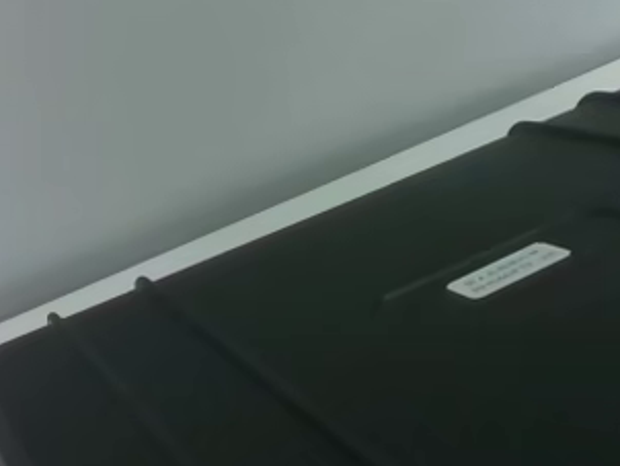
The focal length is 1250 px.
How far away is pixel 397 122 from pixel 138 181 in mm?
130

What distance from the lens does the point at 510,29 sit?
56.7 cm

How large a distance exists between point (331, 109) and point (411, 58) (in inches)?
1.62

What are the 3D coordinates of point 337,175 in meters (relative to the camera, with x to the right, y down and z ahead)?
(0.013, -0.027, 0.581)

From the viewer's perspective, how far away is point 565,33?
23.28 inches

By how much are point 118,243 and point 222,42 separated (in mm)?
108

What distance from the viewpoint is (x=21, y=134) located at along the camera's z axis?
0.464 m

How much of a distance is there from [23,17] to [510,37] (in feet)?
0.783

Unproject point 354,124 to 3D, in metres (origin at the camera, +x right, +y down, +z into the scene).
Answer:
(0.020, -0.049, 0.561)

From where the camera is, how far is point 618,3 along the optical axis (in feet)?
1.949

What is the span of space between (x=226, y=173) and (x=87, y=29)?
11.6cm

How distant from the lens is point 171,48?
18.53 inches

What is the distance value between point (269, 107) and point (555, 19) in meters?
0.147

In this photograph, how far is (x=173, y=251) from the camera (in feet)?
1.809

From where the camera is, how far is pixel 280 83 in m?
0.516

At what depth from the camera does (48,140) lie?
47.3 cm

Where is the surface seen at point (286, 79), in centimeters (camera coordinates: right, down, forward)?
(-1.0, -6.3, 51.6)

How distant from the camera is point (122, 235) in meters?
0.534
